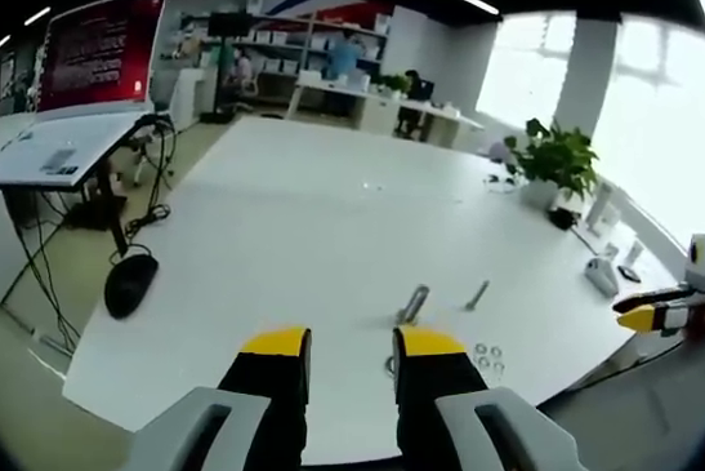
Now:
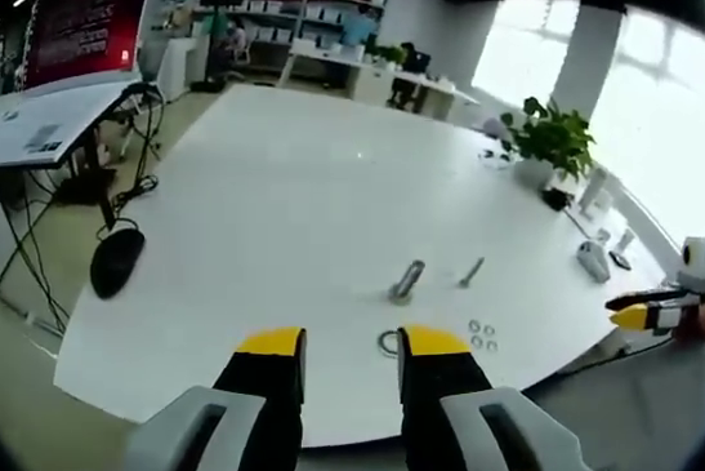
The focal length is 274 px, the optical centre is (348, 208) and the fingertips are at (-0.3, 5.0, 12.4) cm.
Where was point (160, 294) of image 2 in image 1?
[171, 316]
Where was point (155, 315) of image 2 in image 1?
[167, 336]
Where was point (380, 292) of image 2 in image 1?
[387, 317]
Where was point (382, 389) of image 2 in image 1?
[384, 408]
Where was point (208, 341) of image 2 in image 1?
[217, 361]
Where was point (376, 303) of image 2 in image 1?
[382, 328]
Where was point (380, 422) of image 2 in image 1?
[382, 441]
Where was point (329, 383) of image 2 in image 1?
[333, 403]
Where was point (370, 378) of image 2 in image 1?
[373, 399]
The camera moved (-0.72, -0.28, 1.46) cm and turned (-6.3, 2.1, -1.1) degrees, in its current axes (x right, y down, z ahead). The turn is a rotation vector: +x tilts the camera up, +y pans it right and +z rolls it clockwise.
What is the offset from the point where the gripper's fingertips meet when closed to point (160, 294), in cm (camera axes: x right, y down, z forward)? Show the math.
Match in image 1: (171, 316)
Lens distortion: too large to triangulate
Depth by eye ≈ 25.9 cm
Right of the camera ≈ -22.6 cm
Down from the camera ≈ 10.4 cm
Offset = (right, down, depth) − fingertips = (-22.6, 10.4, 25.9) − (-0.3, 5.0, 12.4) = (-22.3, 5.4, 13.5) cm
Between the fingers? no
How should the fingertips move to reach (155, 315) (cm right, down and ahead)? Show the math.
Match in image 1: (167, 336)
Lens distortion: too large to triangulate
Depth by eye ≈ 23.7 cm
Right of the camera ≈ -22.1 cm
Down from the camera ≈ 12.2 cm
Offset = (right, down, depth) − fingertips = (-22.1, 12.2, 23.7) − (-0.3, 5.0, 12.4) = (-21.8, 7.2, 11.3) cm
Between the fingers? no
